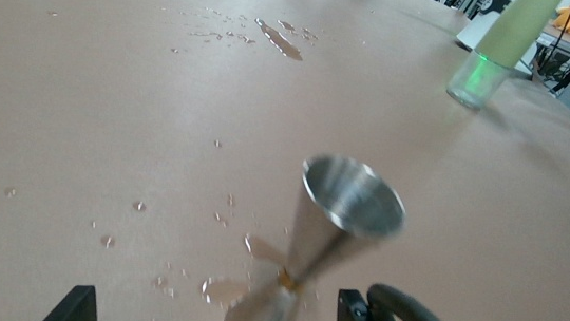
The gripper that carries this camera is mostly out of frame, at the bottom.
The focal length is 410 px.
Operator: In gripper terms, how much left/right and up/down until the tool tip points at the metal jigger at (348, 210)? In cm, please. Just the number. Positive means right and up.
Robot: [+6.0, +3.3]
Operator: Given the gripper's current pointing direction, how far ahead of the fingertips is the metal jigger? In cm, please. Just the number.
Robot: 3.1
